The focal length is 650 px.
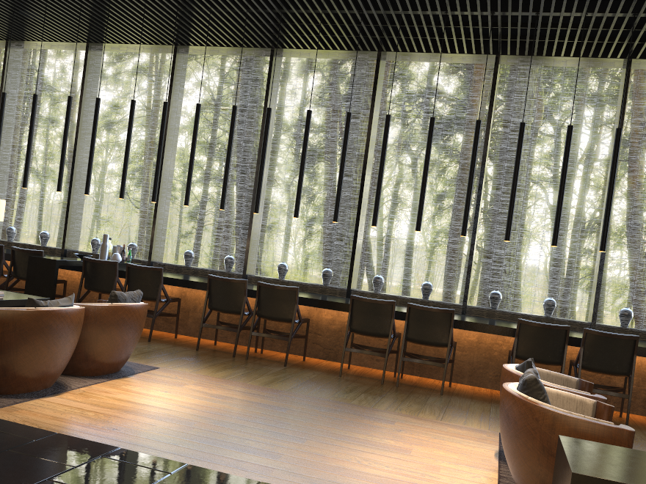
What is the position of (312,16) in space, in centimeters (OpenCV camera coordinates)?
(-13, -267, 783)

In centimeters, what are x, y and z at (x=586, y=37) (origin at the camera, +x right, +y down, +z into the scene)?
(289, -225, 733)

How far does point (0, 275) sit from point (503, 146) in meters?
6.35

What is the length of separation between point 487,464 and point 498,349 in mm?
2969

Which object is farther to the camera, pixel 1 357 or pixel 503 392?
pixel 1 357

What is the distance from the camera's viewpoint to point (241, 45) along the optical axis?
9.16 meters

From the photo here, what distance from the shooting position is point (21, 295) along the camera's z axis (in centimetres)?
534

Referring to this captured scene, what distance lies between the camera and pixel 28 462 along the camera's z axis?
3.01 m

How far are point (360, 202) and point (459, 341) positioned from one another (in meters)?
2.47

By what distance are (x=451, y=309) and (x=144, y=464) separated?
3753mm

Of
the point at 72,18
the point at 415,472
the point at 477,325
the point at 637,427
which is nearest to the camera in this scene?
the point at 415,472

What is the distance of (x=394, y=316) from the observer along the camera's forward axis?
21.1 ft

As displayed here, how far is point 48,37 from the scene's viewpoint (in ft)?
32.3

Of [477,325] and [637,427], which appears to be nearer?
[637,427]

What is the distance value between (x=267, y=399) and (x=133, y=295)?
4.50ft

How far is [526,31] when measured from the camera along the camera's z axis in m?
7.99

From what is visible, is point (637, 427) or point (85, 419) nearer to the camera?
point (85, 419)

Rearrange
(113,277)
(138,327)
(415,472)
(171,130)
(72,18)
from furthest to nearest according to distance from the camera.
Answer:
(171,130)
(72,18)
(113,277)
(138,327)
(415,472)

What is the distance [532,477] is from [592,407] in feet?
2.28

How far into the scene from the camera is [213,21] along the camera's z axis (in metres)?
8.31

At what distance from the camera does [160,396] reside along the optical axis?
4.66 m

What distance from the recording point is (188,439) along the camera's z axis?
3.72 metres

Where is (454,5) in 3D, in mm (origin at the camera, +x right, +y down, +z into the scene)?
(1482, -2662, 7490)
